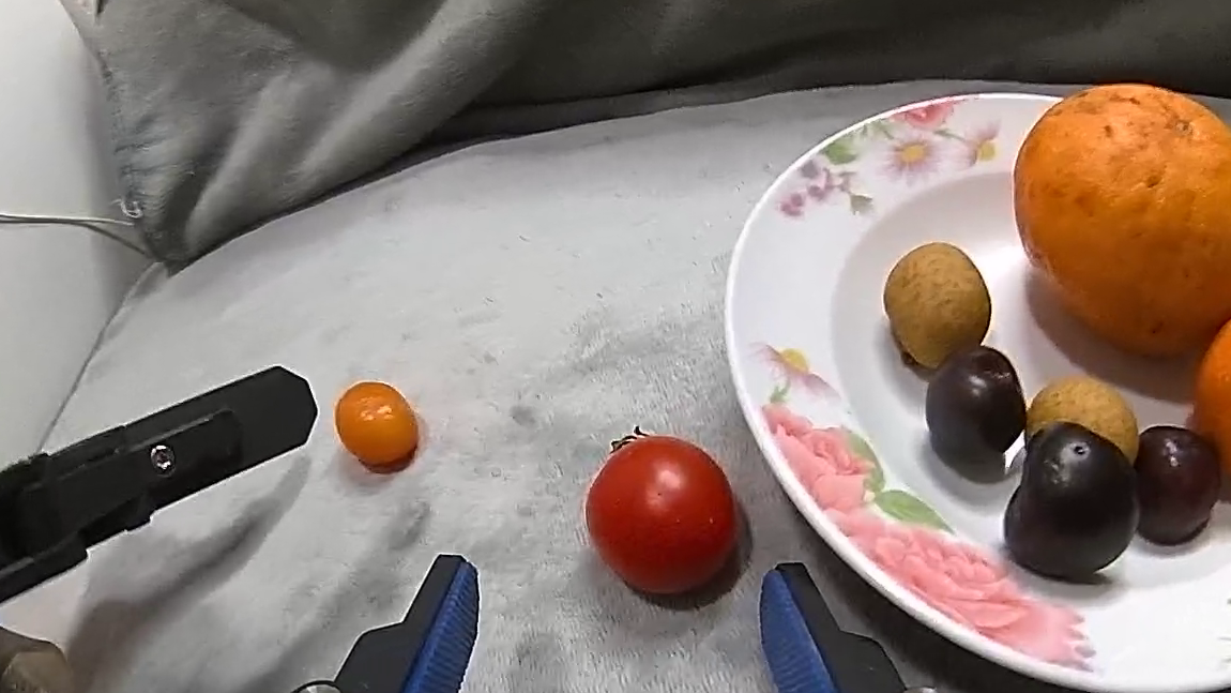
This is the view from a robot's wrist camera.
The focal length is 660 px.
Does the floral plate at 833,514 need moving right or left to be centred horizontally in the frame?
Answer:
left
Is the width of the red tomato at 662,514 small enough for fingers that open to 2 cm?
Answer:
no
